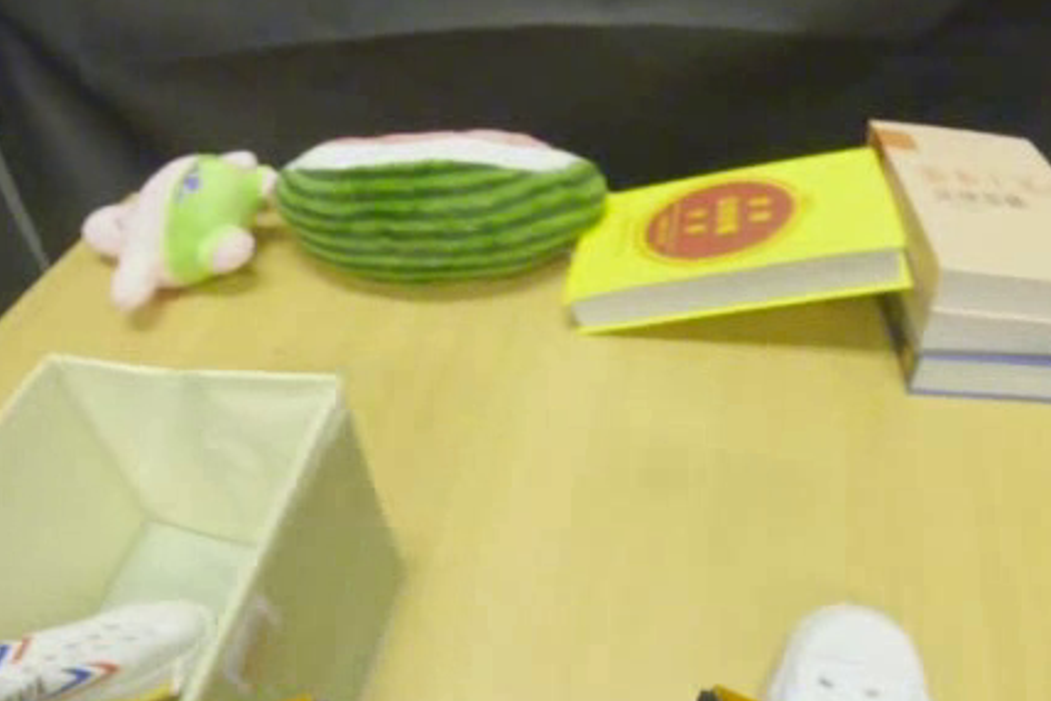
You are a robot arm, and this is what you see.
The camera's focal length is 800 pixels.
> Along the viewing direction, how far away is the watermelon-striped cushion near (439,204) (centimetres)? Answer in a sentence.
The distance between the lens and the watermelon-striped cushion near (439,204) is 62.7 centimetres.
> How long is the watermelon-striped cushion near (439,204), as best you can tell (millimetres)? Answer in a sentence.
Taking its longest dimension, the watermelon-striped cushion near (439,204) measures about 290 millimetres.
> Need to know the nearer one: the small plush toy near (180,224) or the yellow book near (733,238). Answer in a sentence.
In the depth comparison of the small plush toy near (180,224) and the yellow book near (733,238), the closer one is the yellow book.
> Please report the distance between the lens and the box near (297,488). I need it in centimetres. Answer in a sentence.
The box near (297,488) appears at a camera distance of 33.0 centimetres.
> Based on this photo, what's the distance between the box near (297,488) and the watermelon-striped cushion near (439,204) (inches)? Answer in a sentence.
The estimated distance from the watermelon-striped cushion near (439,204) to the box near (297,488) is 14.9 inches.
